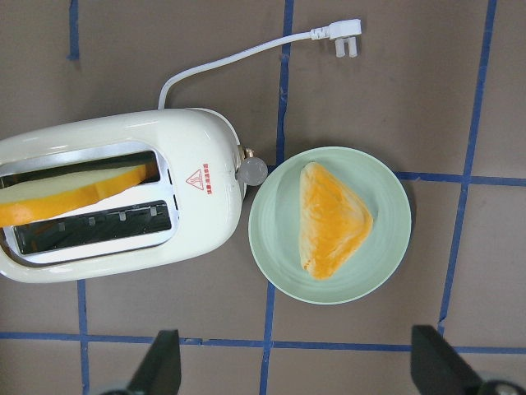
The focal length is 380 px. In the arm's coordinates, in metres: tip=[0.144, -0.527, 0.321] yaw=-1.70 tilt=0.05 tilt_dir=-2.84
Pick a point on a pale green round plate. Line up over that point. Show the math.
Pale green round plate: at (274, 213)
Where the gripper would land: (269, 209)
Offset right in the image ~ 0.008 m
Offset up in the image ~ -0.007 m
Image right, in the arm's axes = (cos(yaw), sin(yaw)) = (cos(-1.70), sin(-1.70)) = (-0.129, -0.992)
Image up, in the arm's axes = (-sin(yaw), cos(yaw)) = (0.992, -0.129)
Move = offset right * image right + offset up * image up = 0.008 * (-0.129, -0.992) + (-0.007) * (0.992, -0.129) = (-0.008, -0.007) m
New position = tip + move = (0.144, -0.527) + (-0.008, -0.007) = (0.136, -0.534) m
Distance to move = sqrt((-0.008)**2 + (-0.007)**2) = 0.011 m
Lined up before moving (within 0.02 m)? 0.011 < 0.02, so yes
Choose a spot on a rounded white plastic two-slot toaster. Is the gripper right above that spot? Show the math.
Rounded white plastic two-slot toaster: at (177, 216)
Where the gripper would land: (269, 209)
Offset right in the image ~ -0.080 m
Offset up in the image ~ 0.022 m
Image right, in the arm's axes = (cos(yaw), sin(yaw)) = (cos(-1.70), sin(-1.70)) = (-0.129, -0.992)
Image up, in the arm's axes = (-sin(yaw), cos(yaw)) = (0.992, -0.129)
Move = offset right * image right + offset up * image up = -0.080 * (-0.129, -0.992) + 0.022 * (0.992, -0.129) = (0.032, 0.077) m
New position = tip + move = (0.144, -0.527) + (0.032, 0.077) = (0.176, -0.450) m
Distance to move = sqrt(0.032**2 + 0.077**2) = 0.083 m
Lined up (within 0.02 m)? 0.083 >= 0.02, so no
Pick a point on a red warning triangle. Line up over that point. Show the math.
Red warning triangle: at (194, 180)
Where the gripper would land: (269, 209)
Offset right in the image ~ -0.064 m
Offset up in the image ~ 0.052 m
Image right, in the arm's axes = (cos(yaw), sin(yaw)) = (cos(-1.70), sin(-1.70)) = (-0.129, -0.992)
Image up, in the arm's axes = (-sin(yaw), cos(yaw)) = (0.992, -0.129)
Move = offset right * image right + offset up * image up = -0.064 * (-0.129, -0.992) + 0.052 * (0.992, -0.129) = (0.060, 0.057) m
New position = tip + move = (0.144, -0.527) + (0.060, 0.057) = (0.204, -0.470) m
Distance to move = sqrt(0.060**2 + 0.057**2) = 0.083 m
Lined up before moving (within 0.02 m)? 0.083 >= 0.02, so no
